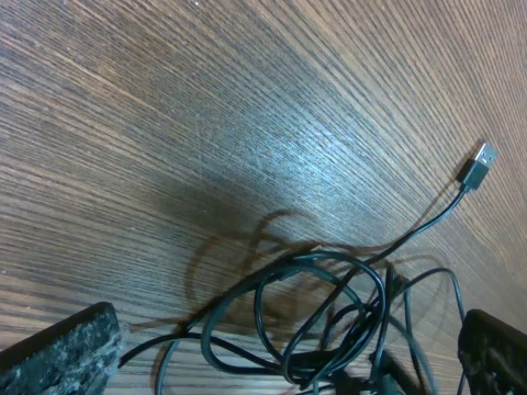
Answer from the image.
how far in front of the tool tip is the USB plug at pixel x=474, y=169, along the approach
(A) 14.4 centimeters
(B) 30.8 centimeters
A
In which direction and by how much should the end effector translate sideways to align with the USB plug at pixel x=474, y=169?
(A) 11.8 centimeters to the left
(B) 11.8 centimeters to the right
B
